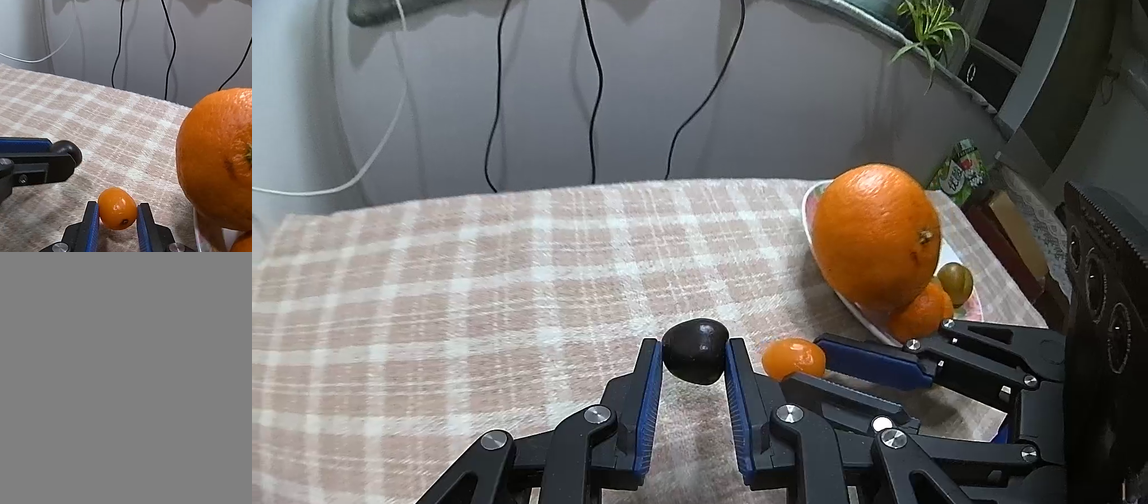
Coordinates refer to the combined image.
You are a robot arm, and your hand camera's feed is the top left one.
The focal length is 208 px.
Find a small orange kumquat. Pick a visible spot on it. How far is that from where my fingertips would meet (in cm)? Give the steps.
Where the fingertips would meet: at (117, 213), depth ≈ 12.9 cm
Small orange kumquat: at (116, 209), depth ≈ 11.5 cm
Ahead = object depth - fingertip depth = 11.5 - 12.9 = -1.4 cm
Right of the fingertips ≈ 0.0 cm
Down from the fingertips ≈ -0.6 cm
Distance = √(ahead² + right² + down²) = √((-1.4)² + 0.0² + (-0.6)²) = 1.5 cm
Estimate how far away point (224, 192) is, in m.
0.08
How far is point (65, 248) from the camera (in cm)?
7.7
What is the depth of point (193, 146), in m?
0.09
